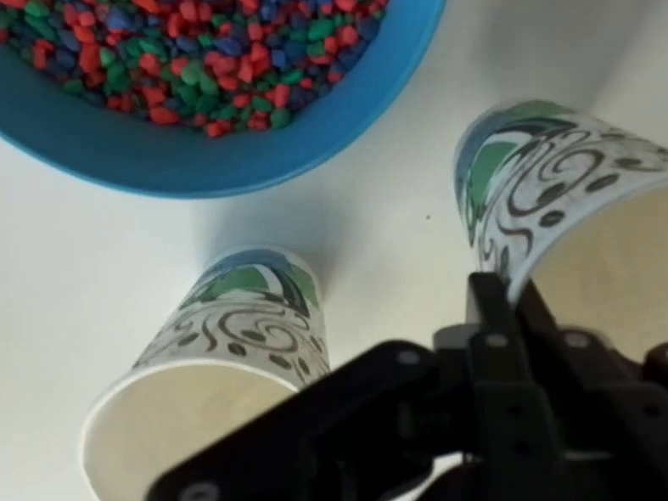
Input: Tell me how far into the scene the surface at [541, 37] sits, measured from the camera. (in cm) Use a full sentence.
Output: In camera coordinates, the surface at [541, 37] has a depth of 25.3 cm.
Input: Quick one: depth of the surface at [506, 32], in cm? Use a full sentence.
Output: The estimated depth of the surface at [506, 32] from the camera is 25.2 cm.
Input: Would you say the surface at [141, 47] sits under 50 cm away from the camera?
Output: yep
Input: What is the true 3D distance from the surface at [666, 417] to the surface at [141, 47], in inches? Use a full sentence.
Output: The Euclidean distance from the surface at [666, 417] to the surface at [141, 47] measures 7.8 in.
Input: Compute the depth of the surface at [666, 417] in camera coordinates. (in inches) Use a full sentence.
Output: Looking through the camera, the surface at [666, 417] is about 3.6 in away.
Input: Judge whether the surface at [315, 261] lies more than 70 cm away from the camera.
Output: nope
